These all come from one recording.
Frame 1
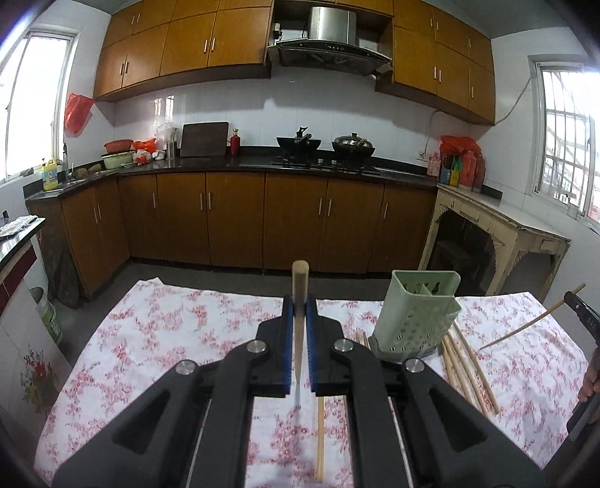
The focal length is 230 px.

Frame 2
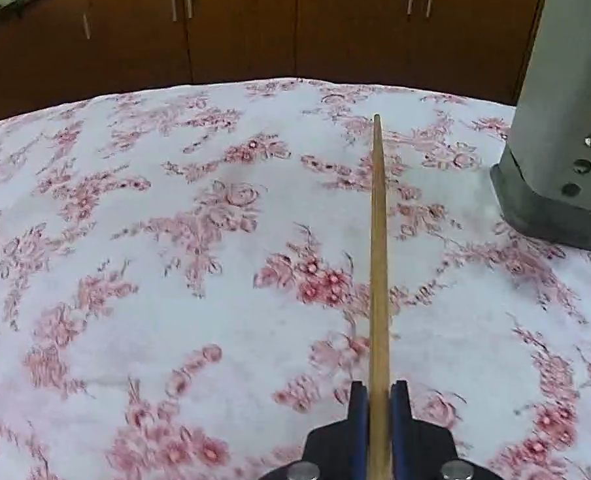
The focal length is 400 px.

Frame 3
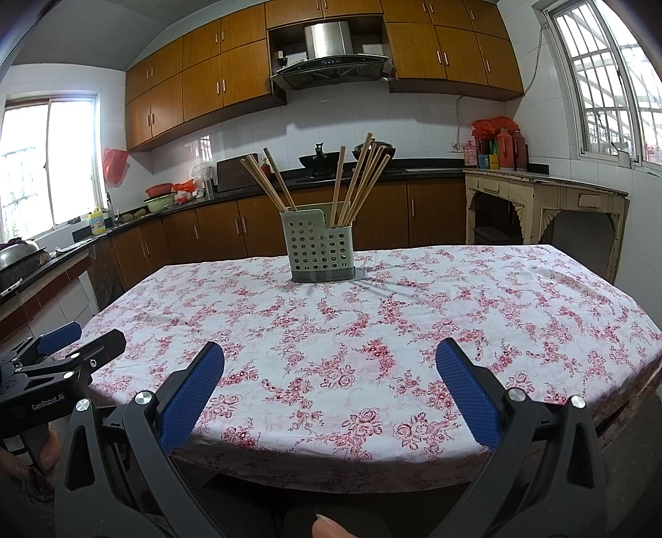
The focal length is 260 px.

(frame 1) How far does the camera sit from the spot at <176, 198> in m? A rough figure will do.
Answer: ~1.3m.
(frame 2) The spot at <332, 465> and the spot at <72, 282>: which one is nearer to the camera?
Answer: The spot at <332, 465>.
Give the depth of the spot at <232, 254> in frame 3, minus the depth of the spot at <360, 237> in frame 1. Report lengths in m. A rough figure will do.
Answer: 0.3m.
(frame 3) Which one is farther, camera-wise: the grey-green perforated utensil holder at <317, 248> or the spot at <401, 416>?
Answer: The grey-green perforated utensil holder at <317, 248>.
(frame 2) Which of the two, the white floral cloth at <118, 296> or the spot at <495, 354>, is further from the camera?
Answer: The white floral cloth at <118, 296>.
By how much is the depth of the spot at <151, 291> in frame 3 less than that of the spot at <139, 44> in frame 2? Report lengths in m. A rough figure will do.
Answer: 0.7m.
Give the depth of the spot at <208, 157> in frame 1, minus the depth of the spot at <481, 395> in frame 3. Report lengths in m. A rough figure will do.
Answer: 1.5m.
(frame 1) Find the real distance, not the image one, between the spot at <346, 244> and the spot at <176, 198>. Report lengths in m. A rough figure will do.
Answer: ~1.2m.
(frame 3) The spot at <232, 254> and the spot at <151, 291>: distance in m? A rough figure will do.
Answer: ~1.3m.
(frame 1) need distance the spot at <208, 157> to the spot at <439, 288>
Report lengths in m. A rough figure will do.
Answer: ~1.8m.
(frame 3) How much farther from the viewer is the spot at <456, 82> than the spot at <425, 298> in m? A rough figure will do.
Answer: ~0.9m.
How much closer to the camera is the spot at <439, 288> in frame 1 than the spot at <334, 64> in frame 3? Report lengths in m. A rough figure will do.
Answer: 1.0m.
